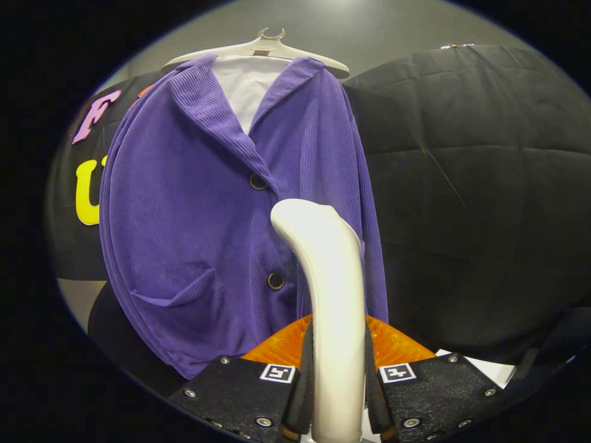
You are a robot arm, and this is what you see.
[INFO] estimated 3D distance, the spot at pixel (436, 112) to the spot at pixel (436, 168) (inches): 9.4
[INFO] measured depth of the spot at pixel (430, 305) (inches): 19.6
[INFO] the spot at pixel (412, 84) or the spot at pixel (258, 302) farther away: spot at pixel (412, 84)
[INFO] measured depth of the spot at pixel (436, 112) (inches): 17.8
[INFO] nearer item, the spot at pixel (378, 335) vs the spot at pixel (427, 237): spot at pixel (378, 335)
